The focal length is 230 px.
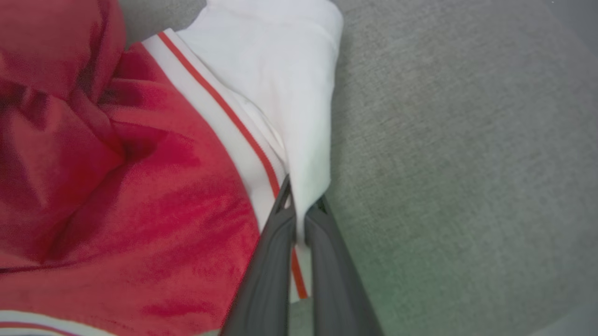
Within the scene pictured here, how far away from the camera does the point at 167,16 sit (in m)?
0.143

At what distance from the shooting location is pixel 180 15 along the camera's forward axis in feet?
0.466

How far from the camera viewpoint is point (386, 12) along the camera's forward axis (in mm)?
129
